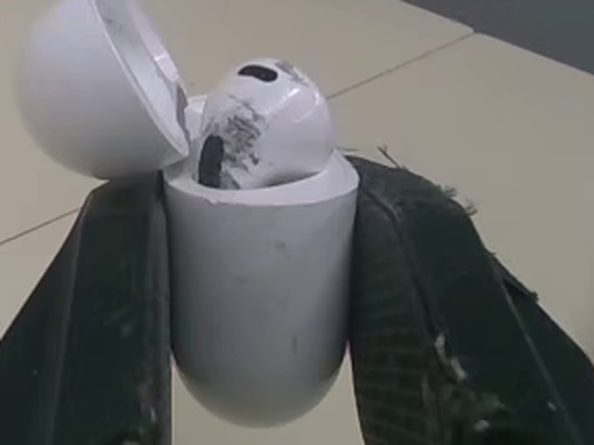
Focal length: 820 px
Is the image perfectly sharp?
No, it looks a little soft and low in detail.

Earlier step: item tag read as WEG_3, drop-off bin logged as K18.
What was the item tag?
WEG_3

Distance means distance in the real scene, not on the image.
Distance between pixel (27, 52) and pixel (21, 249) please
0.228 metres

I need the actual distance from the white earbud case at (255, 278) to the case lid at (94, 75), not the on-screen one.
Close to 0.025 metres.

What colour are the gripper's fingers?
They are a very dark green, almost black.

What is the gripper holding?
A white earbud case

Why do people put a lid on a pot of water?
A lid traps heat so the water boils faster.

